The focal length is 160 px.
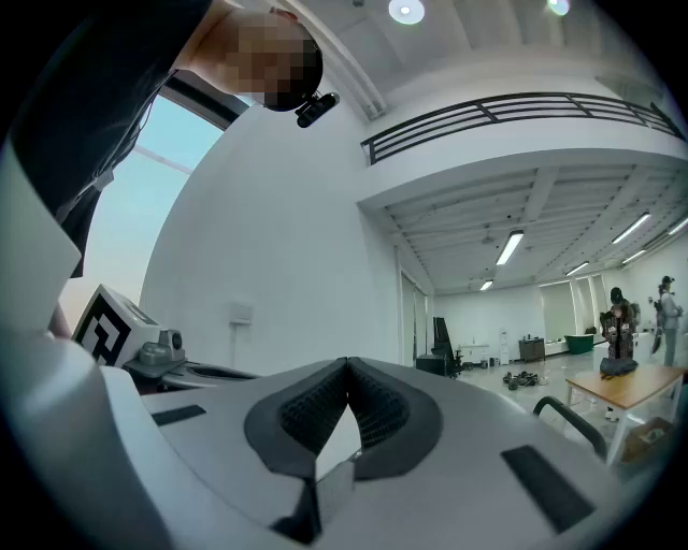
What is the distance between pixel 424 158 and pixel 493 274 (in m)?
4.29

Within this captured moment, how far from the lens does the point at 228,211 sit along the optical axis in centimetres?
56.1

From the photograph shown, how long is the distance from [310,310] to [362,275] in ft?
2.20

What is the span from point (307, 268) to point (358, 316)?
602 mm

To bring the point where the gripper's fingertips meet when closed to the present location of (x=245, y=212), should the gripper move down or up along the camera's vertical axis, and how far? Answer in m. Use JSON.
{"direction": "up", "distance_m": 0.343}

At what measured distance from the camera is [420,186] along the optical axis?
1.24 metres

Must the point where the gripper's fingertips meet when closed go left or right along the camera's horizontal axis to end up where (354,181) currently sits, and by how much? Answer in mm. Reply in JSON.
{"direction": "right", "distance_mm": 70}

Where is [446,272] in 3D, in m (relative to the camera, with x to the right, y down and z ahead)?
(2.502, -0.117, 3.755)

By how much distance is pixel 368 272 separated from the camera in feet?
4.94

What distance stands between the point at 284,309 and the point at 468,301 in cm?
589.2

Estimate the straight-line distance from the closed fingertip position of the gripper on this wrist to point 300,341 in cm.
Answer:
76.7

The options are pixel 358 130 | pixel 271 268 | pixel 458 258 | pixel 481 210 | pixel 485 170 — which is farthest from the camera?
pixel 458 258

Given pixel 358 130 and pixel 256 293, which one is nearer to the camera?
pixel 256 293

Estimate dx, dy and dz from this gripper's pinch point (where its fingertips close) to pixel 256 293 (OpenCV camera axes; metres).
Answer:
(-0.385, 0.019, 0.530)

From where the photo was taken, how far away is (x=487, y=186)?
1307 mm

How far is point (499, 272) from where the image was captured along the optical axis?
3399 mm

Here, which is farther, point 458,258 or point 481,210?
point 458,258

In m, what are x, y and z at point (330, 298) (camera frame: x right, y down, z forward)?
(-0.112, 0.136, 1.022)

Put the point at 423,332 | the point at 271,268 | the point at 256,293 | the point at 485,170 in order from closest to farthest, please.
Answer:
the point at 256,293 → the point at 271,268 → the point at 485,170 → the point at 423,332

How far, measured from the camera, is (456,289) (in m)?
4.98

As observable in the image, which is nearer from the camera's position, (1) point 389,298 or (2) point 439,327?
(1) point 389,298

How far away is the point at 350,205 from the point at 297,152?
651 mm

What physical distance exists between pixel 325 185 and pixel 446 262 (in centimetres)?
319.5

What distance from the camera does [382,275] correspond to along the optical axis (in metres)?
1.77

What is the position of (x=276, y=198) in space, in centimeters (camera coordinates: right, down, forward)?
(-37.8, -41.8, 77.0)

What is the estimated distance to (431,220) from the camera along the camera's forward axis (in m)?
2.03

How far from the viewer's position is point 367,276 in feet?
4.83
